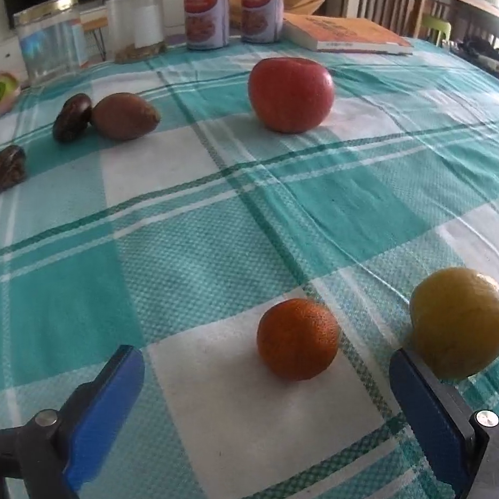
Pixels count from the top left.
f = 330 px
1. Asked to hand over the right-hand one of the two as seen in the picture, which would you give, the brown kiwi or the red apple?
the red apple
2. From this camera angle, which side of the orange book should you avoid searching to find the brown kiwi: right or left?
right
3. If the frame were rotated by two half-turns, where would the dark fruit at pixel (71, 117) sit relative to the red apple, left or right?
left
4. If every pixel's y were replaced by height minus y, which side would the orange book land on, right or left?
right
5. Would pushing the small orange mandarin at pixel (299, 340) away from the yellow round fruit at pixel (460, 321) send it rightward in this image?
no
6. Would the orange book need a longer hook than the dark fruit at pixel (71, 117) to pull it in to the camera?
yes
